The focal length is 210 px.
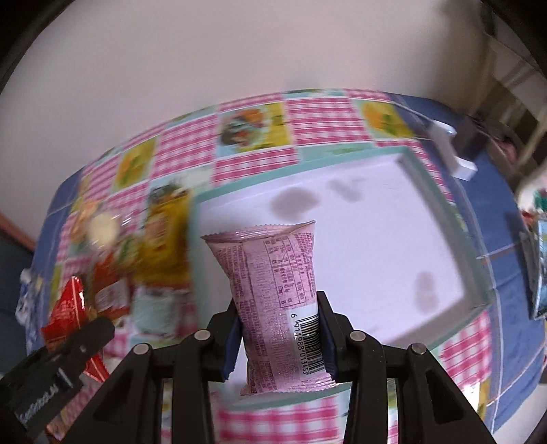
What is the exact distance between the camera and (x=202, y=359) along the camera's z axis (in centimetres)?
6.5

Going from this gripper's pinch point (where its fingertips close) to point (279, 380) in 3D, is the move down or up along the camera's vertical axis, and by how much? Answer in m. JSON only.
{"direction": "down", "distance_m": 0.033}

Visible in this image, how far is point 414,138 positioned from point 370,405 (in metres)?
0.386

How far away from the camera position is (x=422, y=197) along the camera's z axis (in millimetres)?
225

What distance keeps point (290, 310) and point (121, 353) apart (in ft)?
0.876

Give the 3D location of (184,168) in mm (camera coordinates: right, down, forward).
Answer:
(-148, -114, 298)

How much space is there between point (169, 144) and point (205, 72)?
157 millimetres

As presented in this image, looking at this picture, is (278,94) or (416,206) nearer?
(416,206)

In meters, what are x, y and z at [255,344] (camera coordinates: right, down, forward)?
(-0.010, 0.049, 0.090)

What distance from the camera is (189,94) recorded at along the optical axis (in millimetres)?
318

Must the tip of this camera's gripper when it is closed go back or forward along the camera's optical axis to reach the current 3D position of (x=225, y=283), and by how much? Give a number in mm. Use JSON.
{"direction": "forward", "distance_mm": 85}

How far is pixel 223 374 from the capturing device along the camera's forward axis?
0.207 feet

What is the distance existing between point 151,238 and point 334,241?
205 millimetres

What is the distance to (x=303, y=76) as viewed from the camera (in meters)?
0.313

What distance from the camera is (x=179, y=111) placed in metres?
0.346

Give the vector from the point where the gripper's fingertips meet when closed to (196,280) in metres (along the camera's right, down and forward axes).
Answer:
(-0.082, 0.004, 0.069)

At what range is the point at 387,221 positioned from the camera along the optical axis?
220 millimetres

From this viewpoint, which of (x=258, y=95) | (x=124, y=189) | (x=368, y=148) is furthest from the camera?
(x=258, y=95)

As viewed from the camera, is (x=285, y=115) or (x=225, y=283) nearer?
(x=225, y=283)

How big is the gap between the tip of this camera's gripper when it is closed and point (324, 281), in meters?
0.088

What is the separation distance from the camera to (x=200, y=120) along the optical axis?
0.330m

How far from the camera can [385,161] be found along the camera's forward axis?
0.249 meters

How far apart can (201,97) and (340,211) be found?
0.350m

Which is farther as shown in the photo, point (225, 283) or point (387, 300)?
point (225, 283)

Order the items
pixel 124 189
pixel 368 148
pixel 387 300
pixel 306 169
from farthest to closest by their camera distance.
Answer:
pixel 124 189 → pixel 368 148 → pixel 306 169 → pixel 387 300

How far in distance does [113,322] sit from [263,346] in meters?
0.264

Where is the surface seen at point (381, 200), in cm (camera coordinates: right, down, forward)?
(12.6, -4.8, 23.2)
